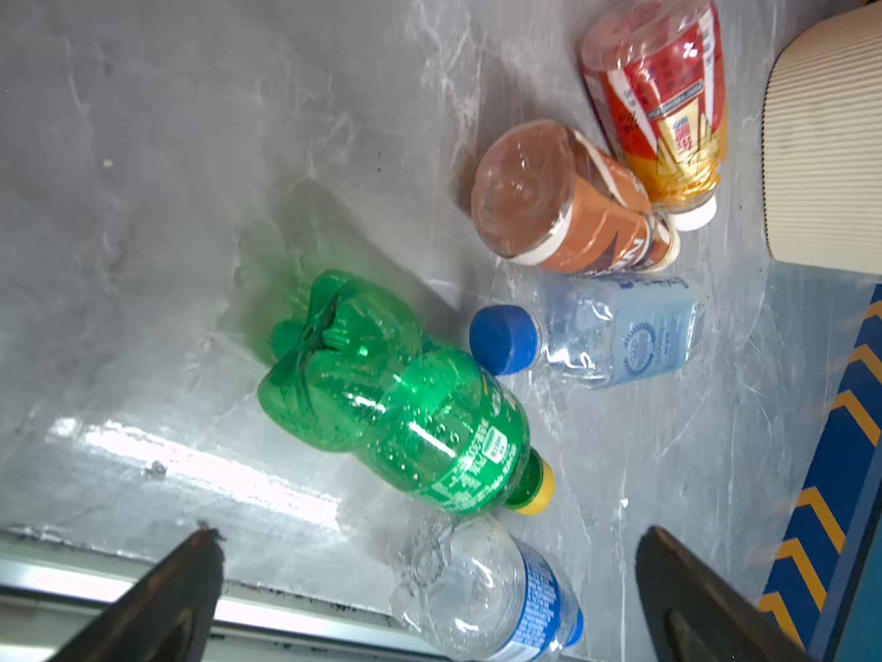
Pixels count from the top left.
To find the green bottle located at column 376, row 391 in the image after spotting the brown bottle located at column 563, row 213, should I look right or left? left
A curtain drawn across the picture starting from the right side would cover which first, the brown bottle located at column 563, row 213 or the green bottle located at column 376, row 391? the brown bottle
